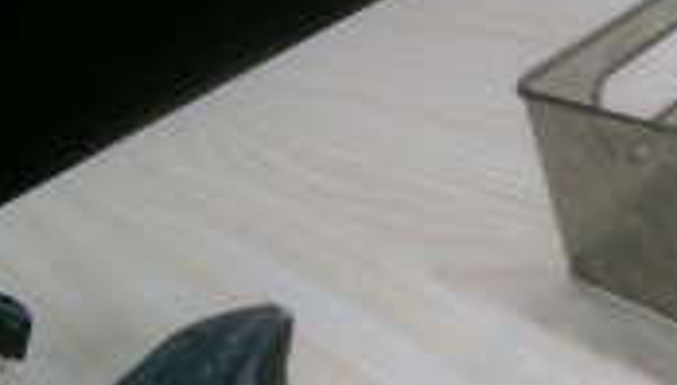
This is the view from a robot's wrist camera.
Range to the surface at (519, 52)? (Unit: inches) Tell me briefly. The camera is 18.8 inches from the surface at (519, 52).
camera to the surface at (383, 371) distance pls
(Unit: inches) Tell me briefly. 11.6 inches from the camera.
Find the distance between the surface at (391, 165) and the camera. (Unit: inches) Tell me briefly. About 16.4 inches from the camera.
